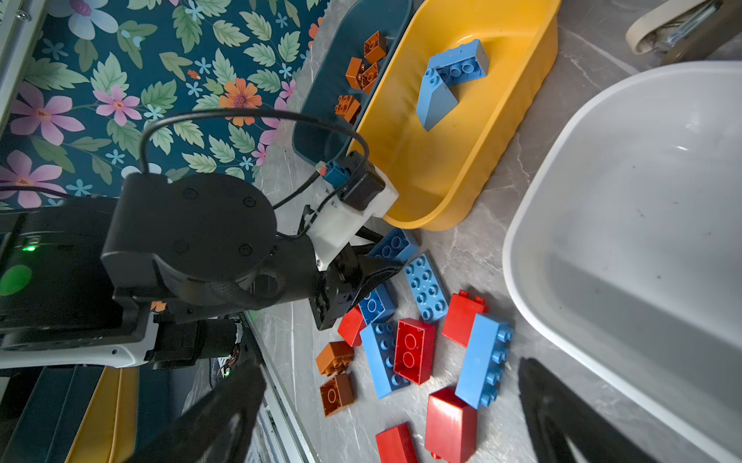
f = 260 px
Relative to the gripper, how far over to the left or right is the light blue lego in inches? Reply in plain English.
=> With respect to the gripper tips, the lateral displacement of the light blue lego is 0.3 inches to the left.
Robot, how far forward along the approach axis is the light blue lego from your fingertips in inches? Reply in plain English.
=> Along the gripper's pointing direction, the light blue lego lies ahead of the fingertips by 6.4 inches.
